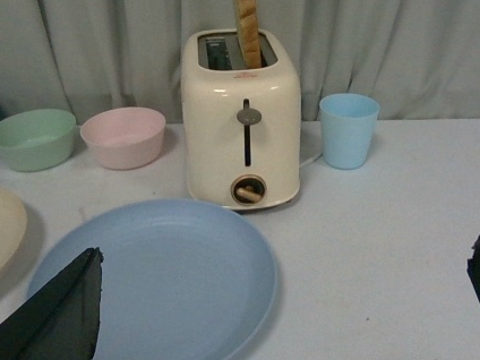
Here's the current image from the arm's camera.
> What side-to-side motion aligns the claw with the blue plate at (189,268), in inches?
Best guess: 2.0 in left.
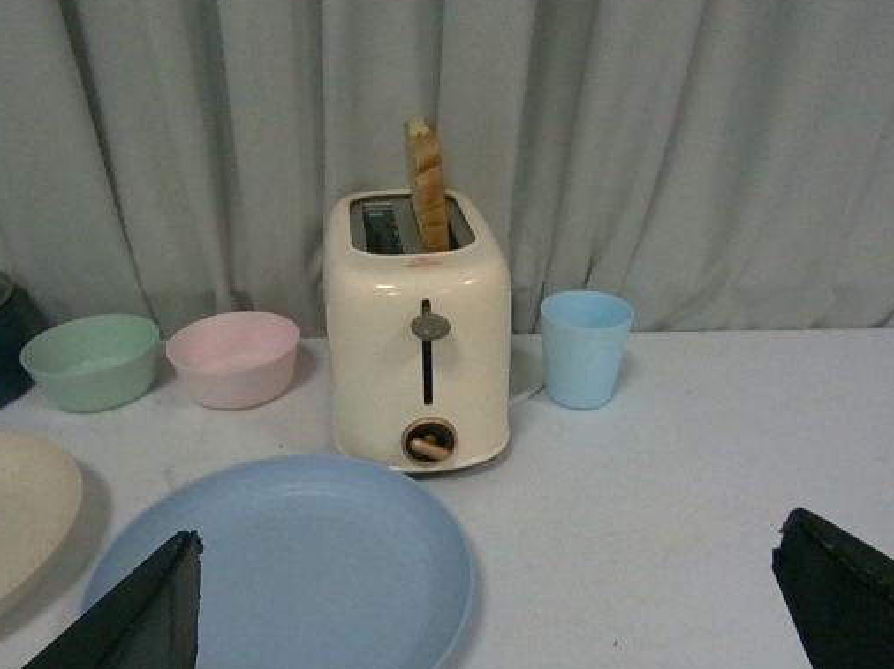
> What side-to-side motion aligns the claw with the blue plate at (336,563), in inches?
Best guess: 2.0 in left.
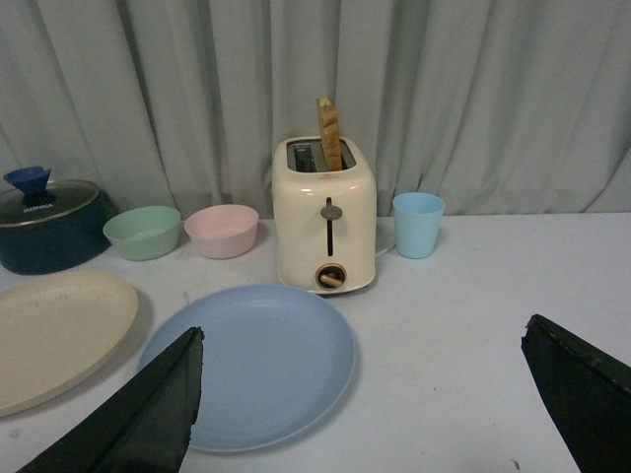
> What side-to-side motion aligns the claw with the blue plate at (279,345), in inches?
Best guess: 2.0 in left.
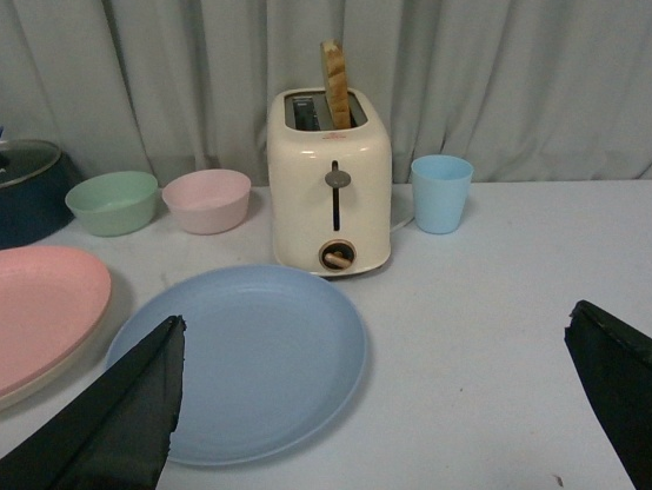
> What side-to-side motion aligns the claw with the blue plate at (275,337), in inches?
Best guess: 2.0 in left.
